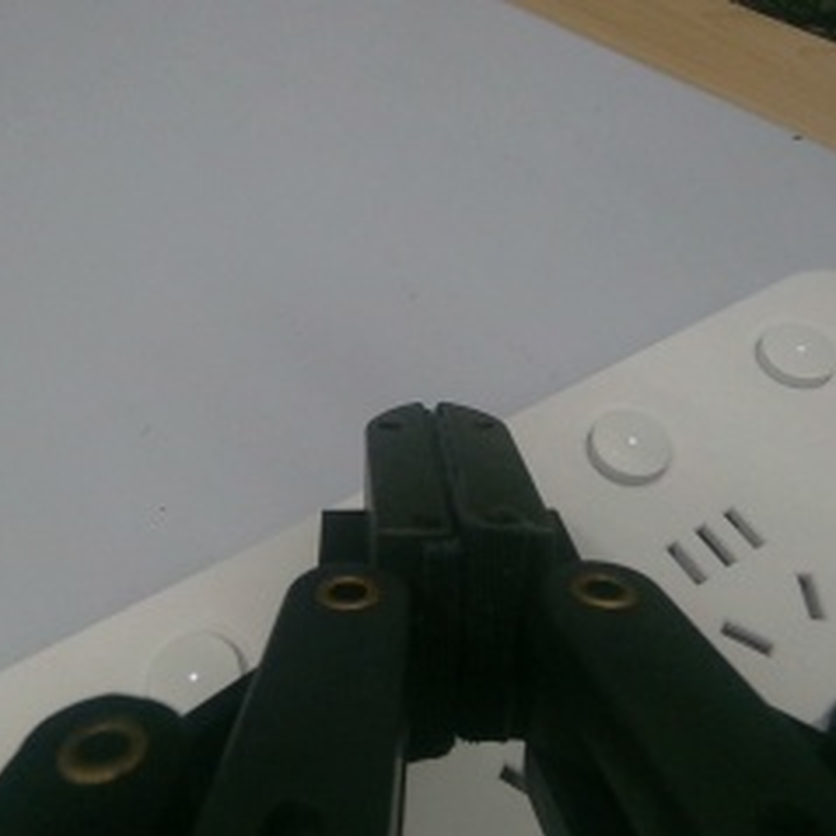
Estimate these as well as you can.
<question>Suppose the round switch button at pixel (631, 449) is centered in the frame; which way should the camera turn to center the power strip instead, left or right?
1) left
2) right</question>
<answer>2) right</answer>
<question>Sorting the round switch button at pixel (631, 449) and the power strip by pixel x in descending order, which comes first, the power strip or the round switch button at pixel (631, 449)?
1) the power strip
2) the round switch button</question>
<answer>1) the power strip</answer>
